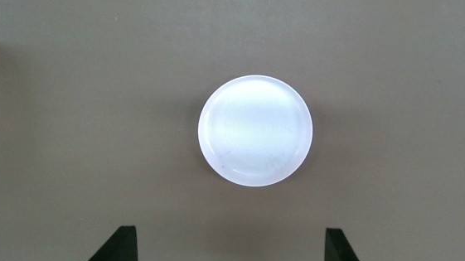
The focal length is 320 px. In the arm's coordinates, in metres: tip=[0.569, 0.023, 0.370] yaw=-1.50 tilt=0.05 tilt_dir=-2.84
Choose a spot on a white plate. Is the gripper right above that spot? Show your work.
White plate: pixel (255, 119)
Where the gripper would land: (243, 118)
Gap right in the picture ~ 0.021 m
Gap up in the picture ~ -0.002 m
Picture right, in the arm's axes = (cos(yaw), sin(yaw)) = (cos(-1.50), sin(-1.50)) = (0.071, -0.997)
Picture up, in the arm's axes = (-sin(yaw), cos(yaw)) = (0.997, 0.071)
Move = gap right * picture right + gap up * picture up = 0.021 * (0.071, -0.997) + (-0.002) * (0.997, 0.071) = (-0.001, -0.021) m
New position = tip + move = (0.569, 0.023) + (-0.001, -0.021) = (0.568, 0.002) m
Distance to move = sqrt((-0.001)**2 + (-0.021)**2) = 0.021 m
Lined up (within 0.02 m)? 0.021 >= 0.02, so no
